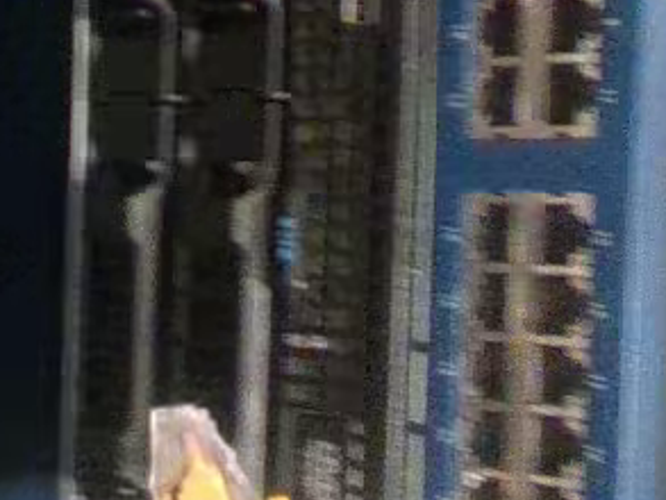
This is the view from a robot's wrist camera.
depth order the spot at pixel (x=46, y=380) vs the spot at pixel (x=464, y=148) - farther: the spot at pixel (x=46, y=380)
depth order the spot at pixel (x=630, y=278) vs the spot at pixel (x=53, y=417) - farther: the spot at pixel (x=53, y=417)
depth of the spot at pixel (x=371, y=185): 29.1 cm
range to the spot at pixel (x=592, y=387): 28.0 cm
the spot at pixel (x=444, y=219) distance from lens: 29.3 cm
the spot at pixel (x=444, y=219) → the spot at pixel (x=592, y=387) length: 4.6 cm
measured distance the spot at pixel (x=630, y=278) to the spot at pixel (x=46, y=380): 15.3 cm
